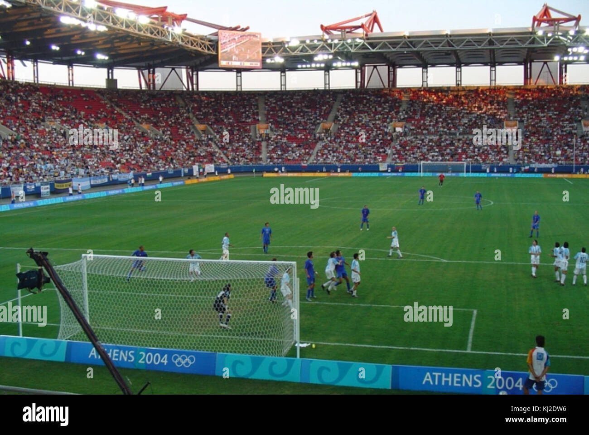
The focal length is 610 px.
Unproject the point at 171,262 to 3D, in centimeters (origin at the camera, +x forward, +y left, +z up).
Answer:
(2408, 489, -178)

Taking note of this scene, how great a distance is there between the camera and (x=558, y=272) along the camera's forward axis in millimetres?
22297

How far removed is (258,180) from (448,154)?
83.3ft

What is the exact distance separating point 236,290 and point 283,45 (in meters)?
57.4

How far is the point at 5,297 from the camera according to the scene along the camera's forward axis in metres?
21.1

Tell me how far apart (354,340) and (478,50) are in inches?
2561

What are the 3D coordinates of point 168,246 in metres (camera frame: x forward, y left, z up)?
(30.06, 6.24, -1.42)

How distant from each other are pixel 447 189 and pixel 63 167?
37335 mm

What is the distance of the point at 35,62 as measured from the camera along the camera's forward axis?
7375 cm

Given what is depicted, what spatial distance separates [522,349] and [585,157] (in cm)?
6486

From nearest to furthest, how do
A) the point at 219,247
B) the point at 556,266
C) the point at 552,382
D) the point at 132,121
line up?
the point at 552,382 → the point at 556,266 → the point at 219,247 → the point at 132,121

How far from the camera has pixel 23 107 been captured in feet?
216

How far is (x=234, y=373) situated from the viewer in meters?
14.3

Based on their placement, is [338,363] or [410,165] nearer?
[338,363]

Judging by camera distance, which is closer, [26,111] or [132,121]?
[26,111]

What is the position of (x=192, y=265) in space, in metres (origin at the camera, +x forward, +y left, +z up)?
(20.56, 3.47, -1.61)

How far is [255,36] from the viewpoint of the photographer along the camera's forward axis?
6838cm

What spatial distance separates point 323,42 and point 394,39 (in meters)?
8.19

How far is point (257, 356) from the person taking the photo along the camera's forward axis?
14281 millimetres

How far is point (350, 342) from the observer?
16234 millimetres

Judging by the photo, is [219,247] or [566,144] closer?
[219,247]

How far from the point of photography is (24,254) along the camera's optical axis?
28656 millimetres

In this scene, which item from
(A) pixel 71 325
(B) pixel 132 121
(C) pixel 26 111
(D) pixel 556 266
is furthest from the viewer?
(B) pixel 132 121
